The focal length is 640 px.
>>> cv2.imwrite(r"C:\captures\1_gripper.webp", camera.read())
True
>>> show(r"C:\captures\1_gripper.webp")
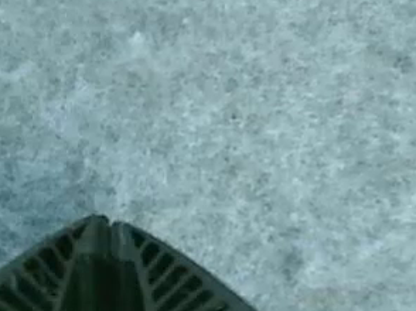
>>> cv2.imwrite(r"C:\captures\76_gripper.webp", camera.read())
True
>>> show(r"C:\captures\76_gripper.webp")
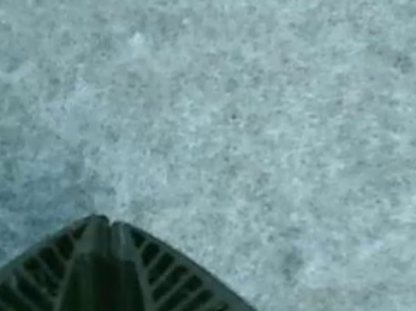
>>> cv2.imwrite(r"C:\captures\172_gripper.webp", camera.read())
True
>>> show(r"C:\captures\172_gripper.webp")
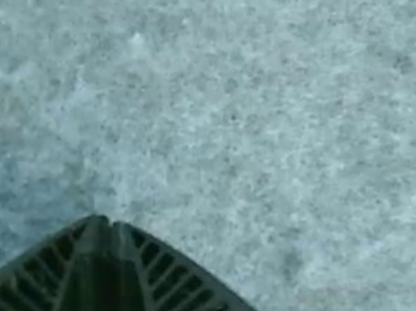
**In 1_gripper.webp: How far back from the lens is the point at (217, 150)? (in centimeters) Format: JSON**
{"estimate_cm": 15.0}

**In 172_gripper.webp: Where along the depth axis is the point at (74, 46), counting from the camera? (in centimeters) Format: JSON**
{"estimate_cm": 15.1}

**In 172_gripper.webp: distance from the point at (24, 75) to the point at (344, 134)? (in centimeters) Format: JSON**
{"estimate_cm": 7.7}

